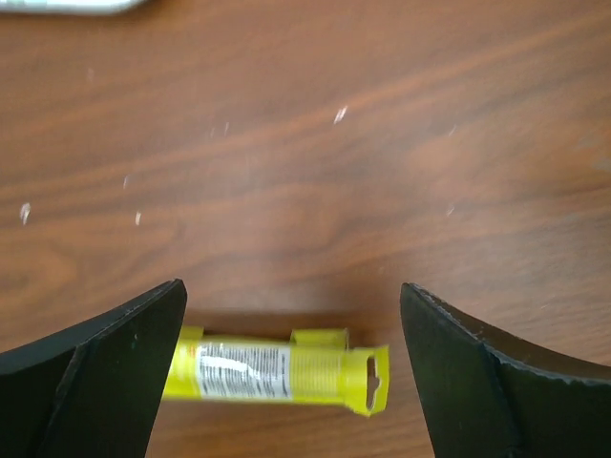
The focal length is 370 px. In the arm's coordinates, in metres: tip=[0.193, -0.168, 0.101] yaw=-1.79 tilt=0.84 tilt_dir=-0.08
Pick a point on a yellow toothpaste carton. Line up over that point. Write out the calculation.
Yellow toothpaste carton: pixel (312, 367)
Spot straight below the gripper: (318, 269)
Error right in the image ≈ 0.002 m
Error up in the image ≈ -0.049 m
Image right, in the arm's axes = (cos(yaw), sin(yaw)) = (cos(-1.79), sin(-1.79)) = (-0.217, -0.976)
Image up, in the arm's axes = (-sin(yaw), cos(yaw)) = (0.976, -0.217)
Move = error right × image right + error up × image up = 0.002 × (-0.217, -0.976) + (-0.049) × (0.976, -0.217) = (-0.048, 0.009) m
New position = tip + move = (0.193, -0.168) + (-0.048, 0.009) = (0.145, -0.159) m
Length of the move = √((-0.048)² + 0.009²) = 0.049 m
Lined up before moving (within 0.02 m)? 0.049 ≥ 0.02, so no
